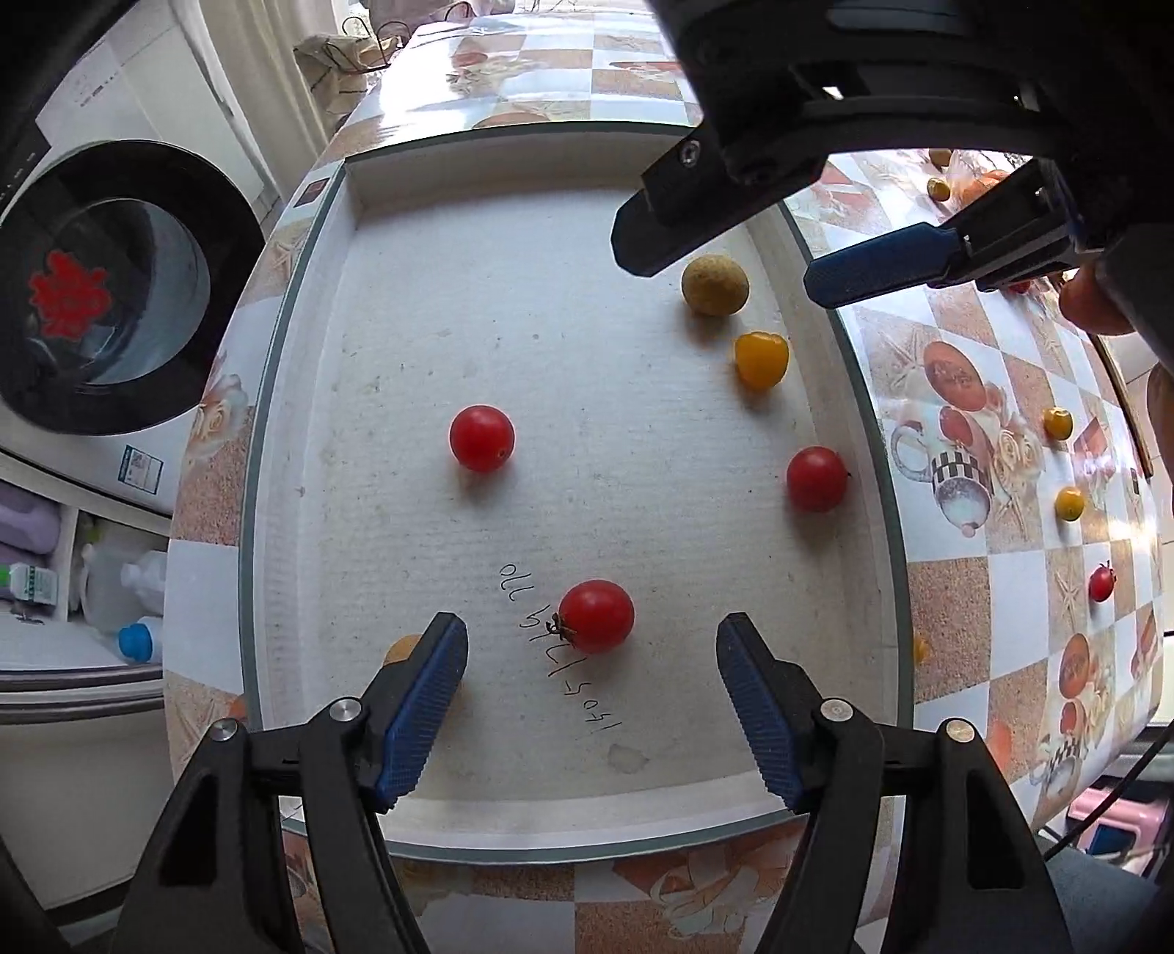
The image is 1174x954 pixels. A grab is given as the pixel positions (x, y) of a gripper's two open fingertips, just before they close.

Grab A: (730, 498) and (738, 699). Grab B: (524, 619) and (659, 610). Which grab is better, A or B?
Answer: B

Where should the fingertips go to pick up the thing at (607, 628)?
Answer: [[578, 682], [606, 550]]

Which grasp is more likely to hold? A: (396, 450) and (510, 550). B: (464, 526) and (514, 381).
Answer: B

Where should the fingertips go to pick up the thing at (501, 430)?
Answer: [[430, 477], [543, 419]]

